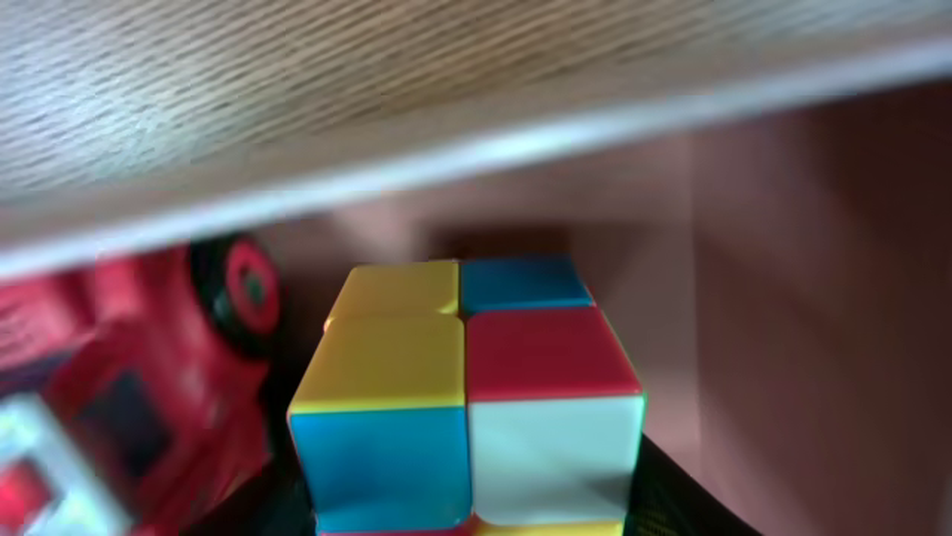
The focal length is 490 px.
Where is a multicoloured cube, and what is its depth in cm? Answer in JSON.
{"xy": [394, 422], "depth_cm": 7.1}
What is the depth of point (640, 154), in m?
0.126
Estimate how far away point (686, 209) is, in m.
0.133
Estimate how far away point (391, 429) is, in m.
0.071
